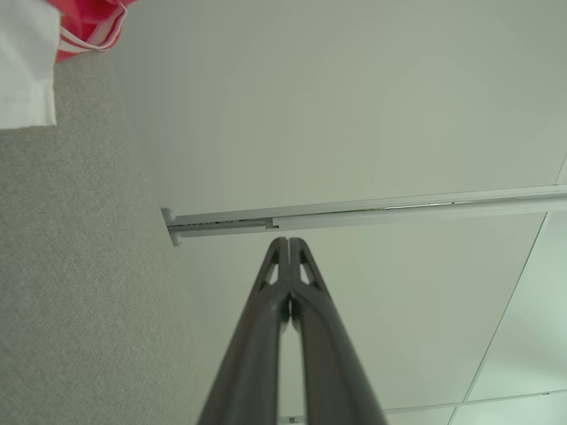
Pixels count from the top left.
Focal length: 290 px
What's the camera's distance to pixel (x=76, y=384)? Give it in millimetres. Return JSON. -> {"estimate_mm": 197}
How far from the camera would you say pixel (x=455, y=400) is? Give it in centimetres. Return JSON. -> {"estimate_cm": 111.4}
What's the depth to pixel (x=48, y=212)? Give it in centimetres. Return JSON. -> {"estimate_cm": 19.0}
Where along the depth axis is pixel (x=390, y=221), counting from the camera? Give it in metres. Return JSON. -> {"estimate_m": 0.732}
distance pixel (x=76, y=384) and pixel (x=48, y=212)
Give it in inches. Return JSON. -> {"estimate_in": 4.6}
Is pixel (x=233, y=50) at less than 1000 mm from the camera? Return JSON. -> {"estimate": true}
